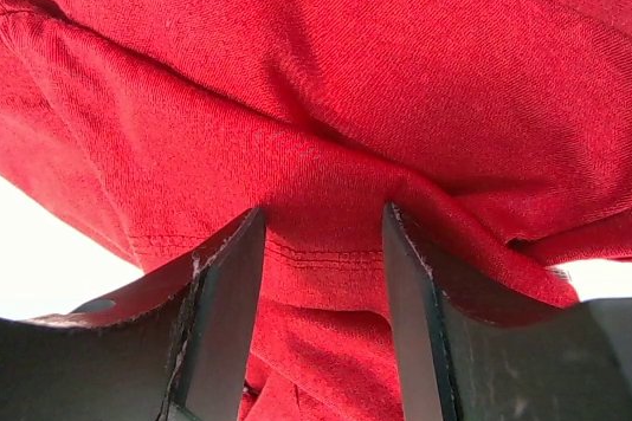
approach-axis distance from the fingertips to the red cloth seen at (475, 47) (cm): 1.7
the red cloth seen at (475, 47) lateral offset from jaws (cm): 4.0 right
